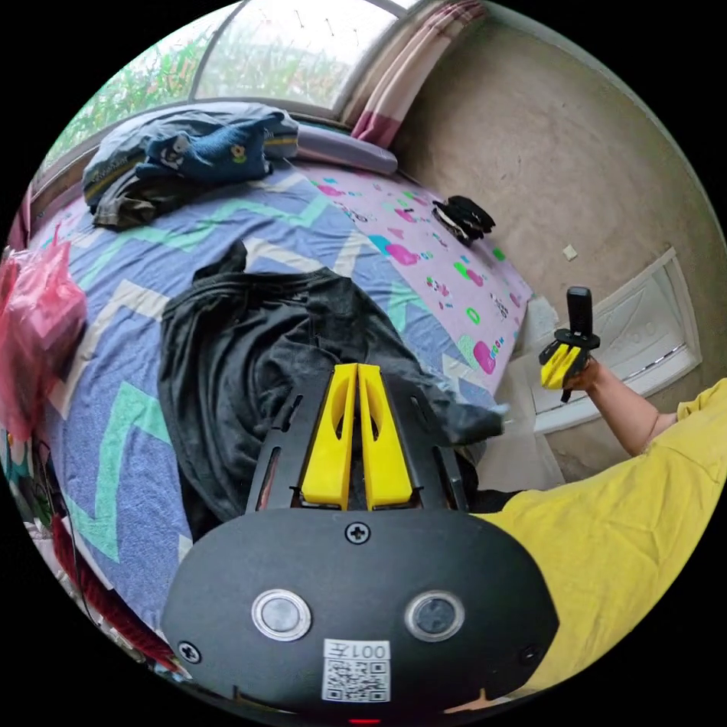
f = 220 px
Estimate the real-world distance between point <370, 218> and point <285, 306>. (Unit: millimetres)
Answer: 667 millimeters
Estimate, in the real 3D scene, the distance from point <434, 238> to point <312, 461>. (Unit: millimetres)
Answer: 1141 millimeters
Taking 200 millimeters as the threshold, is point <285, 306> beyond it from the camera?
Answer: yep
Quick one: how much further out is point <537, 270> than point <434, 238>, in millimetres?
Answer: 221 millimeters
